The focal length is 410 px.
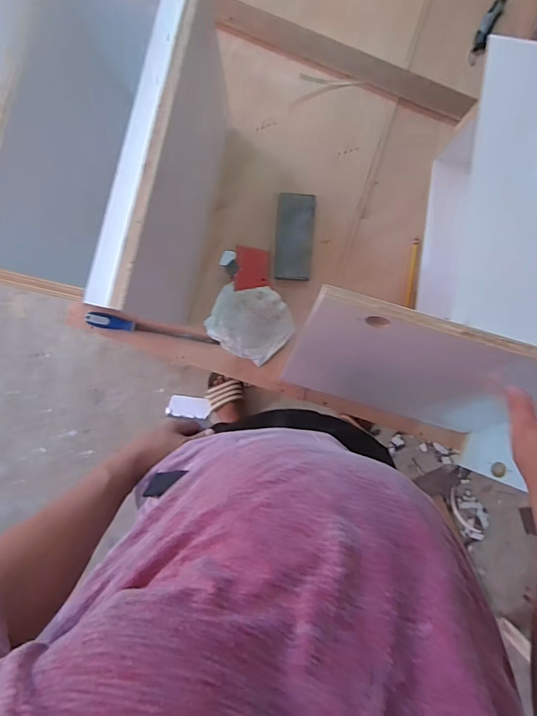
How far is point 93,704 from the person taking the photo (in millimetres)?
183

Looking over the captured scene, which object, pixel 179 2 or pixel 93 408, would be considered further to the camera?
pixel 93 408

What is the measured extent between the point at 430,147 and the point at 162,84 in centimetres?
64.4

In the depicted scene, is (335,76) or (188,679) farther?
(335,76)

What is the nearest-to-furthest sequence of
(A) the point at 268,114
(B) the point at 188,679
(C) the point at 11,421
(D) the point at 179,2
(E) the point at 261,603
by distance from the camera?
(B) the point at 188,679 < (E) the point at 261,603 < (D) the point at 179,2 < (A) the point at 268,114 < (C) the point at 11,421

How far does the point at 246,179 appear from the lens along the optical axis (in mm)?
918

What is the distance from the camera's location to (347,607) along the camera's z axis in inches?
9.45

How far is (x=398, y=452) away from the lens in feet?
4.32

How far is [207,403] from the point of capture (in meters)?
1.29

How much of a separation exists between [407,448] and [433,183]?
0.81 metres

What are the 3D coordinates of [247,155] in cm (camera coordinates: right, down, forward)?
(-5.0, -47.7, 90.9)

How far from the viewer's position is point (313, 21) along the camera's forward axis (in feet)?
2.96

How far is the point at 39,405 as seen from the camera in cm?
129.6

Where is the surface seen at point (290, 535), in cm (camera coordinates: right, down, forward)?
(1.4, 11.0, 27.1)

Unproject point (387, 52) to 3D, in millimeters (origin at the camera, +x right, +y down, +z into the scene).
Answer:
(282, -732, 904)

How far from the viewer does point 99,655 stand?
0.654ft

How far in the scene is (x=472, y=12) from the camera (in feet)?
2.85

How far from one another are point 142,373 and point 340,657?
1.16 m

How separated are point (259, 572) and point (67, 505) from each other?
30.2 cm

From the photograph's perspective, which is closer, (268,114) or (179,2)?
(179,2)

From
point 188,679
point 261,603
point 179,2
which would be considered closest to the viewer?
point 188,679

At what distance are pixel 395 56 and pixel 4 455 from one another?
1541 mm

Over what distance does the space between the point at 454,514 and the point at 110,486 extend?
1139mm
